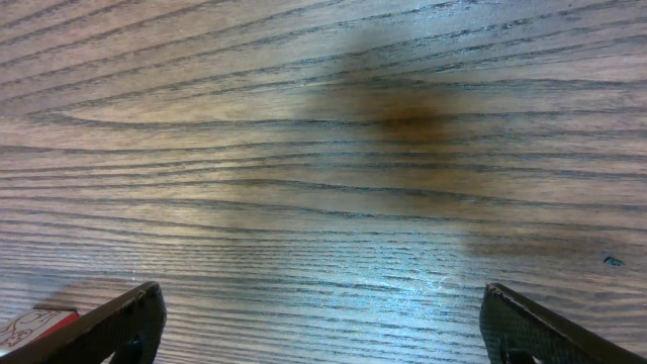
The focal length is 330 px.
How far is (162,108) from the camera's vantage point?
0.402 ft

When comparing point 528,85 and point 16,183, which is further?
point 16,183

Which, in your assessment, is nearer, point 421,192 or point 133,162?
point 421,192

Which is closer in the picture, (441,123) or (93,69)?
(441,123)

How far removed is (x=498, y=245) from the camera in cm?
10.9

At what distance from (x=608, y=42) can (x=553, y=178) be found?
0.039 m

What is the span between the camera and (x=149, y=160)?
5.11 inches

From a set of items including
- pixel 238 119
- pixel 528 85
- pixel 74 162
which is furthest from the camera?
pixel 74 162

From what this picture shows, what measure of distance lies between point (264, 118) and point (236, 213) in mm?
39

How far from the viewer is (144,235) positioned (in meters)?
0.141

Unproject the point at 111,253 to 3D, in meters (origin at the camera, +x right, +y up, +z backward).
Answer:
(-0.095, -0.033, -0.148)

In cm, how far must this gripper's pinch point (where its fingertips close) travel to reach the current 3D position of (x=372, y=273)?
3.3

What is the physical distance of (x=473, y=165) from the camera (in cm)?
10.4

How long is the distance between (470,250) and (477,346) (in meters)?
0.039

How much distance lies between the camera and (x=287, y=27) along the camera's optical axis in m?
0.105

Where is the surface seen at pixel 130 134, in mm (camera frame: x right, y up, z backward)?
(-75, 18, -129)

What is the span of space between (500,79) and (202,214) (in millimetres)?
115

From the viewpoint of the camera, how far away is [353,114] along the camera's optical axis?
0.354 feet

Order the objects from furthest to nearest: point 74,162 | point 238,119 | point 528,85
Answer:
point 74,162 → point 238,119 → point 528,85

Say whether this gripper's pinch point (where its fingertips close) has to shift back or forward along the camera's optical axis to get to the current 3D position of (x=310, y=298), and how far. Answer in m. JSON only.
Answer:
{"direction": "forward", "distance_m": 0.036}

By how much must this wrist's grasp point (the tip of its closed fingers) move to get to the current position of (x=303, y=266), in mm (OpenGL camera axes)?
(-6, 2, -33)

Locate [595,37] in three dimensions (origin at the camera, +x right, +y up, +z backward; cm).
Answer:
(7.5, 3.9, -8.8)

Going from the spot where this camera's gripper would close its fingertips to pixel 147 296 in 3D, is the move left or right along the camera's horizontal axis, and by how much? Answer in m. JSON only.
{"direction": "left", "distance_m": 0.046}

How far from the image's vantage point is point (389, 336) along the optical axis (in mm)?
127

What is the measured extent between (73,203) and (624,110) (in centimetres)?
20.5

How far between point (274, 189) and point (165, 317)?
0.176ft

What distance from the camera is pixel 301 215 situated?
0.122 m
